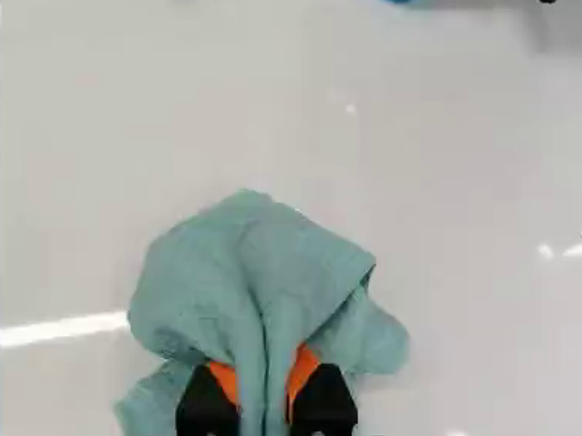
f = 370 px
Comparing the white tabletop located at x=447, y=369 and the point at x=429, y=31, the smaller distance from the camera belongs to the white tabletop located at x=447, y=369.
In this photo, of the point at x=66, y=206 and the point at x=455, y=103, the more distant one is the point at x=455, y=103.
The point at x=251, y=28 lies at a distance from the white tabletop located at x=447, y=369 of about 33.5 centimeters.
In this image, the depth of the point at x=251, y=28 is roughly 37.2 centimeters.
